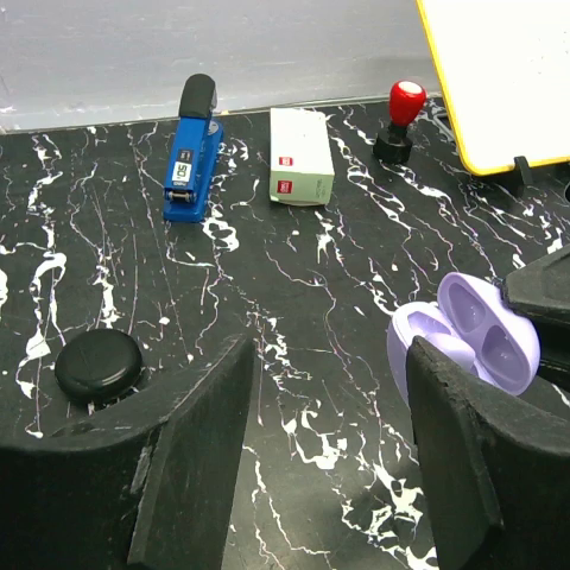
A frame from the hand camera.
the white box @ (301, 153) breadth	0.054 metres
